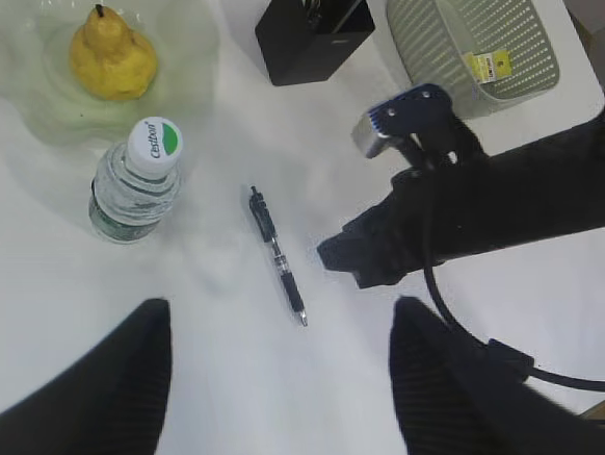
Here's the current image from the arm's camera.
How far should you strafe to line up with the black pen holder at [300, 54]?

About 0.9 in right.

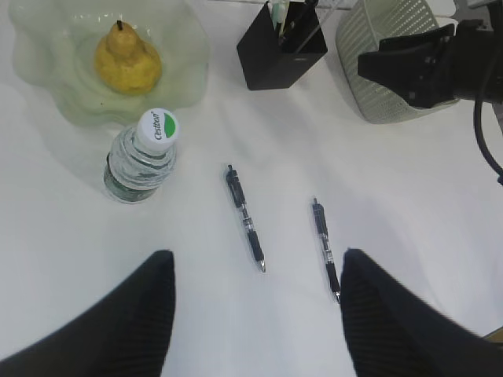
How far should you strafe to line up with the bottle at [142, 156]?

About 3.8 in left.

